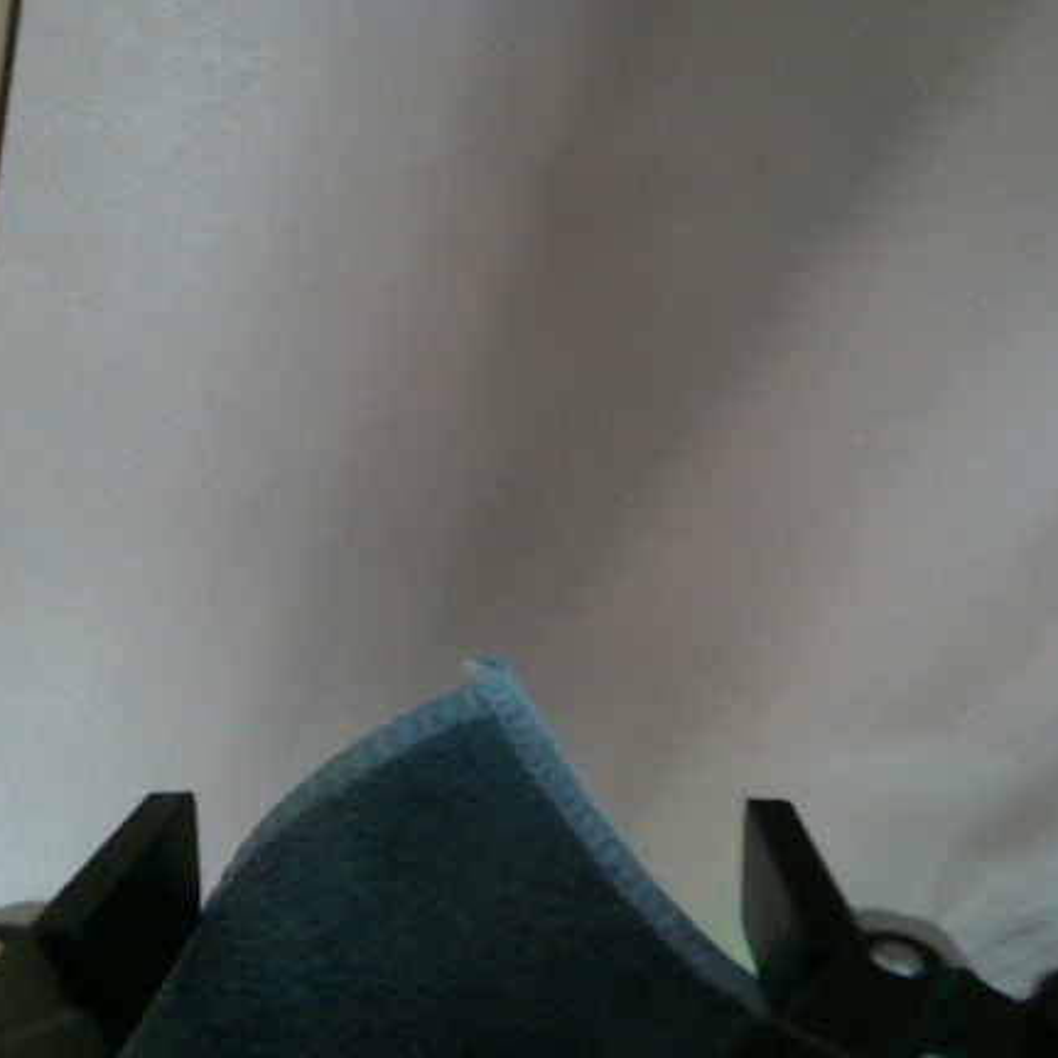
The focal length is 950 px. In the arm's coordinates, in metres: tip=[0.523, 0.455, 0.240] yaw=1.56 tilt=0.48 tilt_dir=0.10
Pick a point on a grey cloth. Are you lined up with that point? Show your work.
Grey cloth: at (440, 899)
Where the gripper would land: (467, 281)
Error right in the picture ≈ -0.005 m
Error up in the picture ≈ 0.018 m, after correcting for the viewing angle (in raw pixels, the point is below the landing spot)
Picture right, in the arm's axes = (cos(yaw), sin(yaw)) = (cos(1.56), sin(1.56)) = (0.011, 1.000)
Picture up, in the arm's axes = (-sin(yaw), cos(yaw)) = (-1.000, 0.011)
Move = error right × picture right + error up × picture up = -0.005 × (0.011, 1.000) + 0.018 × (-1.000, 0.011) = (-0.018, -0.005) m
Target = tip + move = (0.523, 0.455) + (-0.018, -0.005) = (0.505, 0.450) m
Length of the move = √((-0.018)² + (-0.005)²) = 0.019 m
Lined up (within 0.02 m)? 0.019 < 0.02, so yes
